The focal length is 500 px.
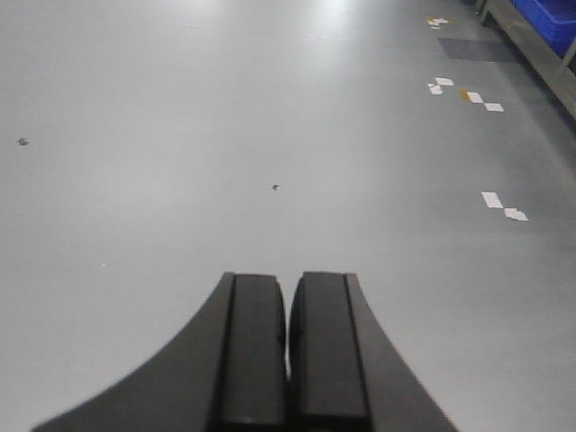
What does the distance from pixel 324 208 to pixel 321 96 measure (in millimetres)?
567

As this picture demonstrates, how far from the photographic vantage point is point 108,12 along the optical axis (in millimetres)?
2019

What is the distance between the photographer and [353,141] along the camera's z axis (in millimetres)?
1710

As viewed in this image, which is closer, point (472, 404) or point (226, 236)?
point (472, 404)

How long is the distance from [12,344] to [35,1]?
152.7 centimetres

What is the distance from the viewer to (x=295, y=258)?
1.350 m

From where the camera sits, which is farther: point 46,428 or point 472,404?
point 472,404

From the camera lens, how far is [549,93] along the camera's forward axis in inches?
82.69

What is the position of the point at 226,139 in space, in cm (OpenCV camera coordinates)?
(-20.1, -24.8, 161.5)

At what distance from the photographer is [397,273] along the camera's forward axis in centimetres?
137.6

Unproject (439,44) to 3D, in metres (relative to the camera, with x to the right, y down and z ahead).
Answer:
(0.674, -0.766, 2.247)

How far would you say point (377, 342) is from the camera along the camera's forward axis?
0.106 meters

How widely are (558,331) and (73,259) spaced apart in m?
1.248

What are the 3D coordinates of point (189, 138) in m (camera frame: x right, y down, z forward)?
(-0.315, -0.248, 1.593)

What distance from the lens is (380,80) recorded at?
6.513 ft

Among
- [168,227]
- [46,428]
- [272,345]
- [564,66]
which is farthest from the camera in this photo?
[564,66]

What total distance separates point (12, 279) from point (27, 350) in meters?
0.196

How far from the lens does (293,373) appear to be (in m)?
0.095

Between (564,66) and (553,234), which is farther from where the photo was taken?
(564,66)

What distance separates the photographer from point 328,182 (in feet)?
5.120

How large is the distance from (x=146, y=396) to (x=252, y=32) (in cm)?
216.2

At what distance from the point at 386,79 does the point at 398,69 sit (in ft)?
0.340

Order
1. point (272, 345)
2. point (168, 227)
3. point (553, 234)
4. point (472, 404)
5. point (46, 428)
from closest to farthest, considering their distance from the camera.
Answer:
point (46, 428) → point (272, 345) → point (472, 404) → point (168, 227) → point (553, 234)
